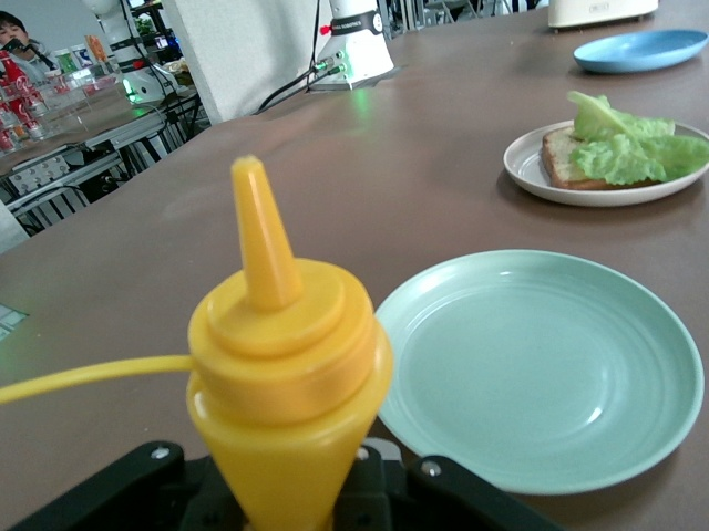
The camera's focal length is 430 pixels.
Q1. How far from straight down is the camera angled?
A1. 56°

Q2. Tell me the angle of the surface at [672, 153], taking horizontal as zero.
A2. 36°

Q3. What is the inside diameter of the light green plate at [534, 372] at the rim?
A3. 18 cm

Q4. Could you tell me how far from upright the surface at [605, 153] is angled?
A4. 70°

